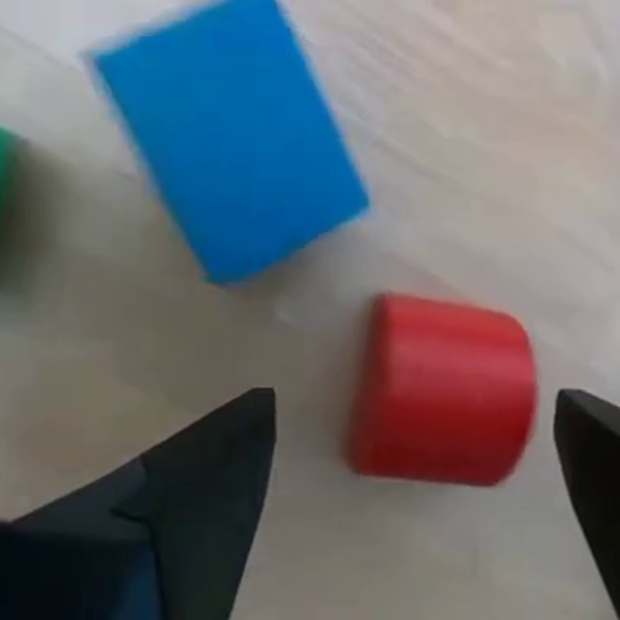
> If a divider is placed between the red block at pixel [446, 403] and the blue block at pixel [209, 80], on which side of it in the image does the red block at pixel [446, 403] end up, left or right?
right
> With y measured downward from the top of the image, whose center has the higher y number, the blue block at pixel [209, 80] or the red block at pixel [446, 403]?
the red block
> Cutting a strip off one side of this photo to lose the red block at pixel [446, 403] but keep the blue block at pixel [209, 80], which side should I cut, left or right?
right
